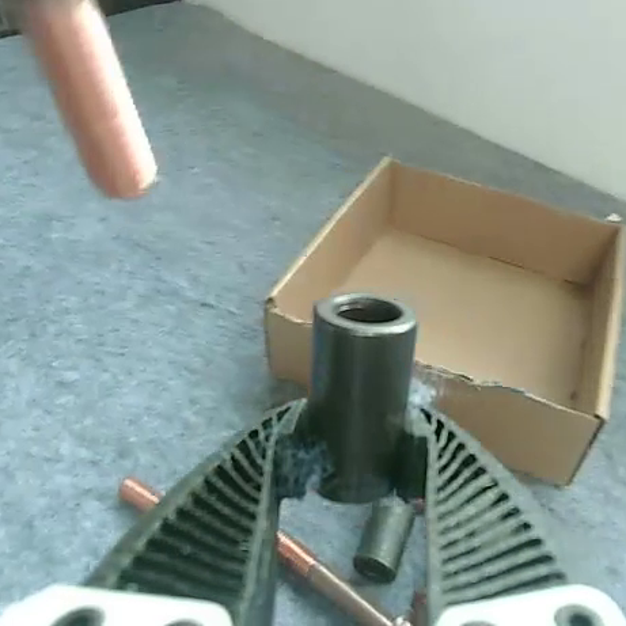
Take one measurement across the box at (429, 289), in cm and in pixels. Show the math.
Real span ~ 15.2 cm
Edges: (310, 244), (614, 361)
Span in pixels = sqrt((614 - 310)**2 + (361 - 244)**2) = 326 px
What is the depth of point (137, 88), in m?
0.529
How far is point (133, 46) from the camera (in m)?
0.594
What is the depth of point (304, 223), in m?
0.409
